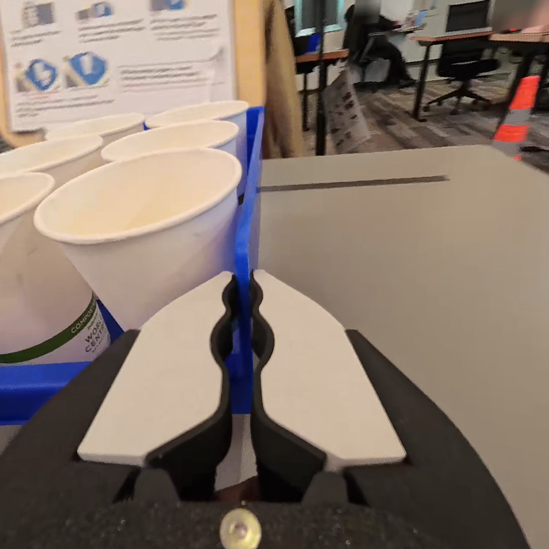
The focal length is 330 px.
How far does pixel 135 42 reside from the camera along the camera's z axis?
0.401 metres

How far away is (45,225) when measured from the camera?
0.414ft

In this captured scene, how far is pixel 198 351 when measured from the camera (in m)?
0.084

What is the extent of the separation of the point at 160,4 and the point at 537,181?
551mm

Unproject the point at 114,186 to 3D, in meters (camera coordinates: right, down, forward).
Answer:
(-0.083, -0.044, 0.168)

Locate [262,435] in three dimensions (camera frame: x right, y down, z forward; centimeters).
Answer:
(-0.3, 3.5, 6.9)

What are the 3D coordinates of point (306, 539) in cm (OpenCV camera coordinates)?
(0.4, 3.9, 4.6)

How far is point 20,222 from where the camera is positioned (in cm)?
14.2

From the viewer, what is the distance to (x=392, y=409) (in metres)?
0.073

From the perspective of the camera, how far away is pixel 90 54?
401mm

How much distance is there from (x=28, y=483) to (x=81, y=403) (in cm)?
1.7

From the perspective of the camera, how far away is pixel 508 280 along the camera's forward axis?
13.19 inches

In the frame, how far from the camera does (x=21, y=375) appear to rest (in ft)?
0.461

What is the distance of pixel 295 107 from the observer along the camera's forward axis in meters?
1.751
